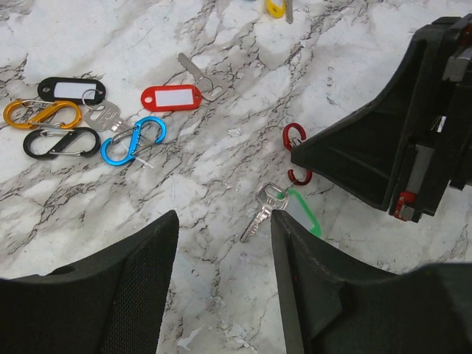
**If the blue carabiner near (x=138, y=125) tows the red carabiner near (x=289, y=144) behind it, which way is the pair heading in the image, left or right?**
left

**Should a hand pushing the blue carabiner near (x=138, y=125) toward the gripper rest on its right side, camera's view?**
no

